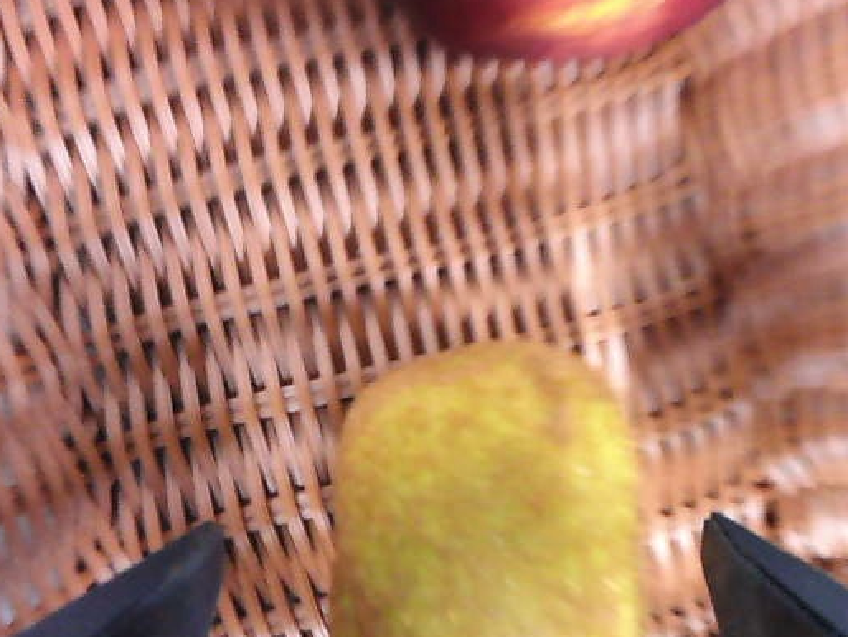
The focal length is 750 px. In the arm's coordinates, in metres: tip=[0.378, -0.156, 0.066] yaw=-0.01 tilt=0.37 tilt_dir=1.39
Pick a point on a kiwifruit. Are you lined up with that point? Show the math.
Kiwifruit: pixel (487, 540)
Where the gripper would land: (472, 539)
Gap right in the image ≈ 0.001 m
Gap up in the image ≈ 0.004 m
Image right, in the arm's axes = (cos(yaw), sin(yaw)) = (cos(-0.01), sin(-0.01)) = (1.000, -0.010)
Image up, in the arm's axes = (-sin(yaw), cos(yaw)) = (0.010, 1.000)
Move = gap right × image right + gap up × image up = 0.001 × (1.000, -0.010) + 0.004 × (0.010, 1.000) = (0.001, 0.004) m
Goal = tip + move = (0.378, -0.156) + (0.001, 0.004) = (0.379, -0.152) m
Distance to move = √(0.001² + 0.004²) = 0.004 m
Lined up (within 0.02 m)? 0.004 < 0.02, so yes
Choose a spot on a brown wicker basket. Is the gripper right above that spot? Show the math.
Brown wicker basket: pixel (174, 210)
Where the gripper would land: (472, 539)
Gap right in the image ≈ -0.056 m
Gap up in the image ≈ 0.059 m
Image right, in the arm's axes = (cos(yaw), sin(yaw)) = (cos(-0.01), sin(-0.01)) = (1.000, -0.010)
Image up, in the arm's axes = (-sin(yaw), cos(yaw)) = (0.010, 1.000)
Move = gap right × image right + gap up × image up = -0.056 × (1.000, -0.010) + 0.059 × (0.010, 1.000) = (-0.055, 0.060) m
Goal = tip + move = (0.378, -0.156) + (-0.055, 0.060) = (0.323, -0.096) m
Distance to move = √((-0.055)² + 0.060²) = 0.081 m
Lined up (within 0.02 m)? 0.081 ≥ 0.02, so no
